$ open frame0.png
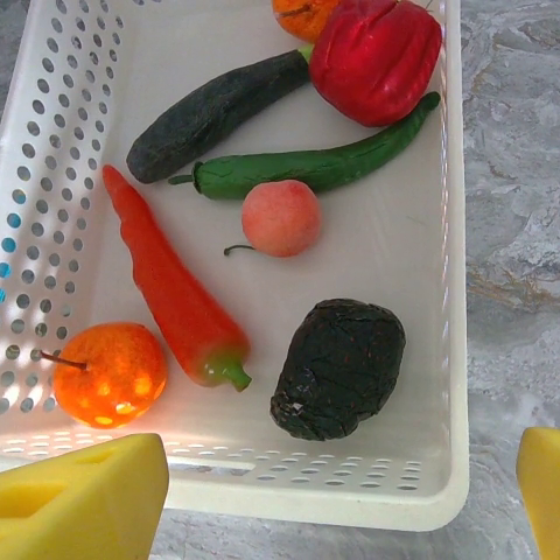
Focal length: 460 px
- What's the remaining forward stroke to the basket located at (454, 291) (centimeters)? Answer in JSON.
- {"estimate_cm": 9.1}
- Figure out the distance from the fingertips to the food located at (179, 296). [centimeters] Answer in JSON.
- {"estimate_cm": 19.8}
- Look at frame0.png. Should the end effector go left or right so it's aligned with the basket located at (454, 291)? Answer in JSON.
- {"estimate": "right"}
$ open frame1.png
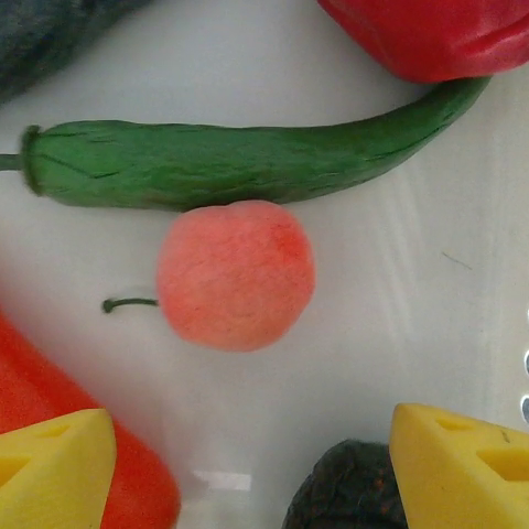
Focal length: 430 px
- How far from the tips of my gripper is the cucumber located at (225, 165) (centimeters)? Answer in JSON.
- {"estimate_cm": 7.1}
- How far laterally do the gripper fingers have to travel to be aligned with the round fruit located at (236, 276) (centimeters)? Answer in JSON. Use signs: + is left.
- {"left_cm": 0.4}
